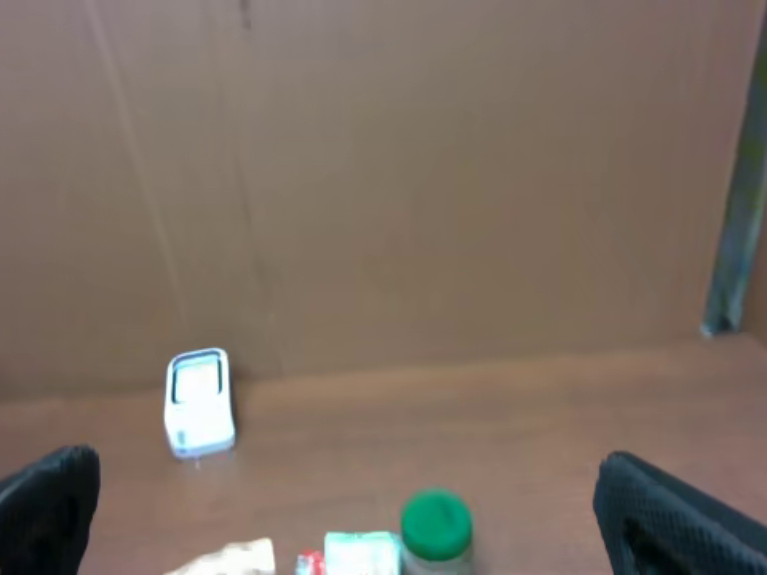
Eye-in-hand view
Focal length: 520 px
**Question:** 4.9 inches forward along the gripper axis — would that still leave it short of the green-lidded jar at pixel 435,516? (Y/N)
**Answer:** Y

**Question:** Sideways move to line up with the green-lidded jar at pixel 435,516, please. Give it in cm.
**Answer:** Maybe 7.7 centimetres right.

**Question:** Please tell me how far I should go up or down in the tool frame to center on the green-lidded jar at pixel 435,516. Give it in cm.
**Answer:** The gripper should go 32.3 centimetres down.

